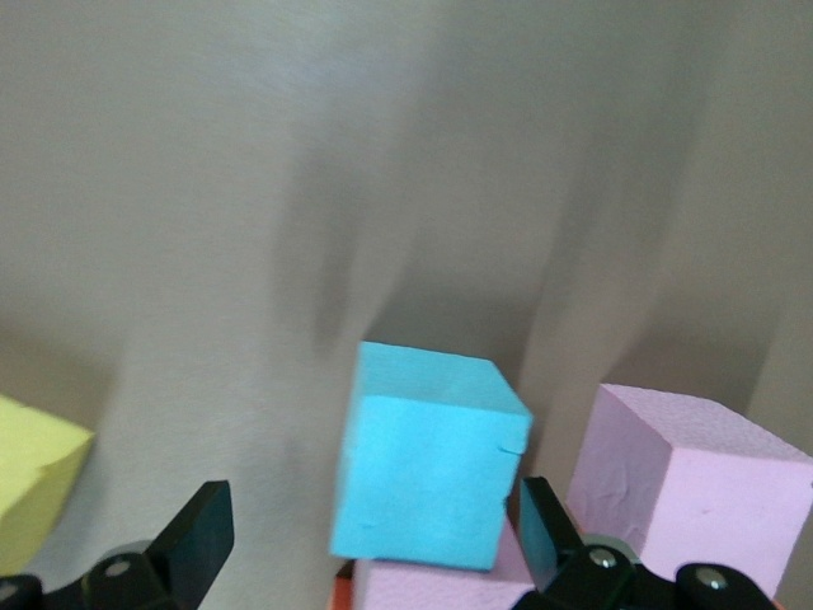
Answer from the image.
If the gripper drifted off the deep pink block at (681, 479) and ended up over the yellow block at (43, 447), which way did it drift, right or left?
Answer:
left
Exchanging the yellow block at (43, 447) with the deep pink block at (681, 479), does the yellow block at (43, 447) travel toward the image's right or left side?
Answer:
right
